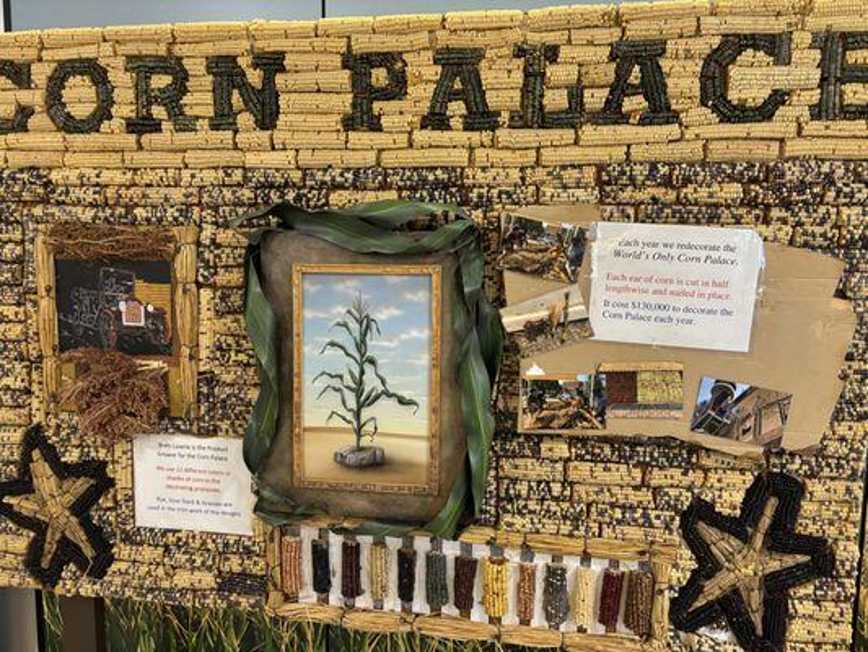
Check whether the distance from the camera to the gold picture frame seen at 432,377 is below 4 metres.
Yes

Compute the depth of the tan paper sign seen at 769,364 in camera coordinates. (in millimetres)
I'd estimate 1781 millimetres.

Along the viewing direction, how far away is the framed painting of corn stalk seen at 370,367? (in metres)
I'd say 1.868 metres.

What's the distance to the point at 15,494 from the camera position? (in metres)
Its depth is about 2.041 metres.

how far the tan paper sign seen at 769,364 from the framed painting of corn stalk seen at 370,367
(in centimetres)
Looks like 77.4 centimetres.

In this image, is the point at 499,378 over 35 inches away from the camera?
Yes

